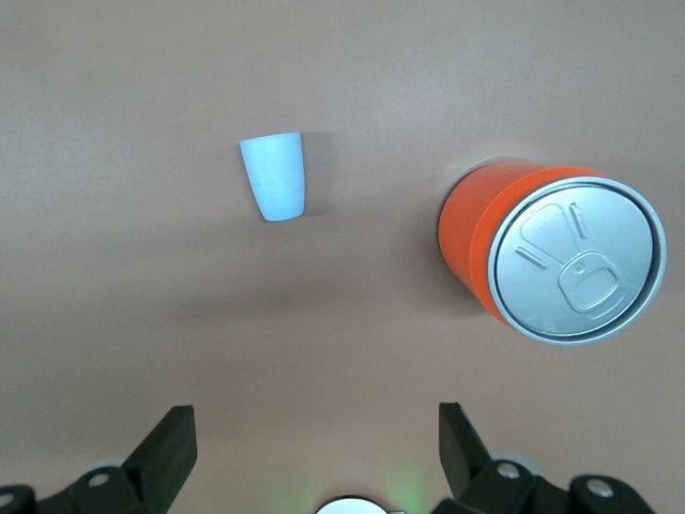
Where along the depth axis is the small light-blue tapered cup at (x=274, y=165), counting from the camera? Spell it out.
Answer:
forty-nine centimetres
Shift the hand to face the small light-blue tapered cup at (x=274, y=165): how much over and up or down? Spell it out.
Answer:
seven centimetres left and thirteen centimetres up
